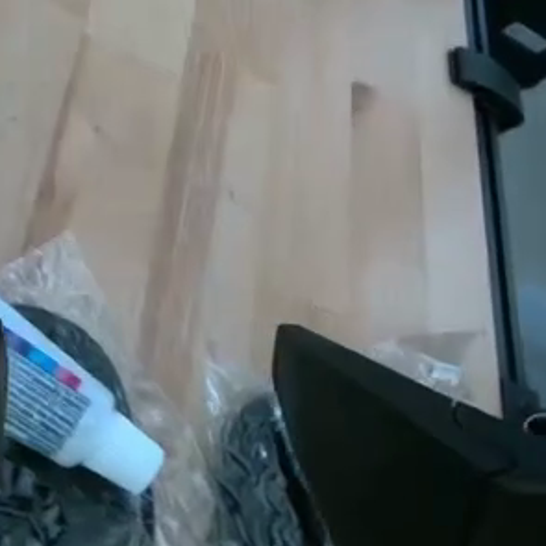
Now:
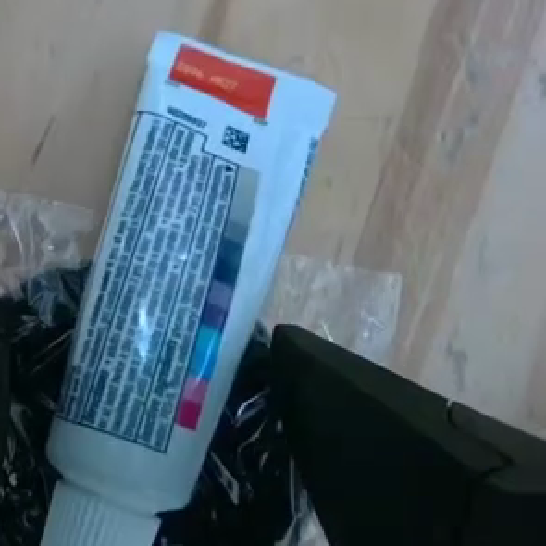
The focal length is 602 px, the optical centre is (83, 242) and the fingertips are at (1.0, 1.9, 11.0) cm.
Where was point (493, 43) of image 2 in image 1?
[202, 173]
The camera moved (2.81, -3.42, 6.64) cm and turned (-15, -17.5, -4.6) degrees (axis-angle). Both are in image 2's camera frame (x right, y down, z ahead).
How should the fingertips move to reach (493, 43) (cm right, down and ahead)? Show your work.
Match in image 1: (202, 173)
Lens distortion: too large to triangulate
Depth ≈ 12.7 cm
Right of the camera ≈ 8.8 cm
Down from the camera ≈ -4.3 cm
Offset = (right, down, depth) - fingertips = (8.8, -4.3, 12.7) - (1.0, 1.9, 11.0) = (7.8, -6.2, 1.7) cm
Would the fingertips close on that exact spot? no
